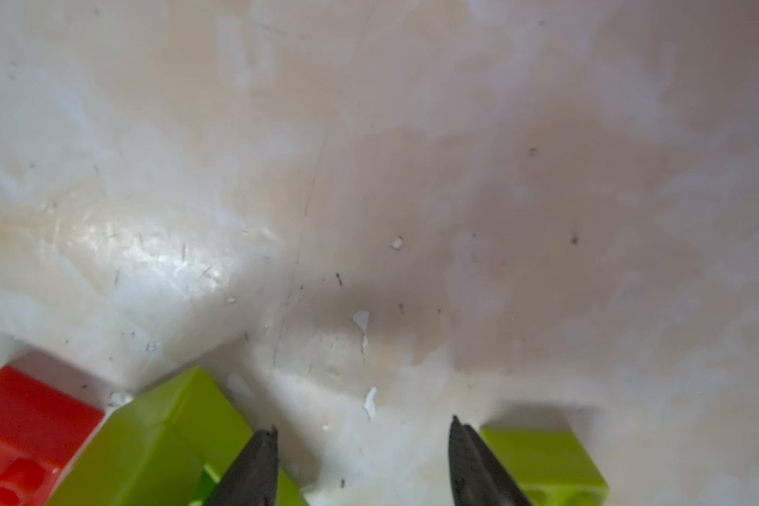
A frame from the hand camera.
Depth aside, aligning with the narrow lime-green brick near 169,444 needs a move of 46 millimeters to the left and 8 millimeters up.
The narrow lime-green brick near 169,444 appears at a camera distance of 87 millimeters.
